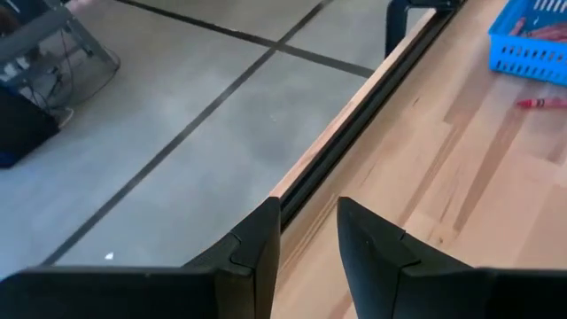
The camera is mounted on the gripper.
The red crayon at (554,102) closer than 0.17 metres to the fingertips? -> No.
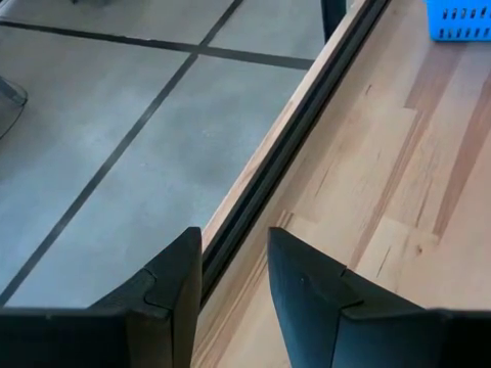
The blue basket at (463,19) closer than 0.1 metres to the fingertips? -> No.
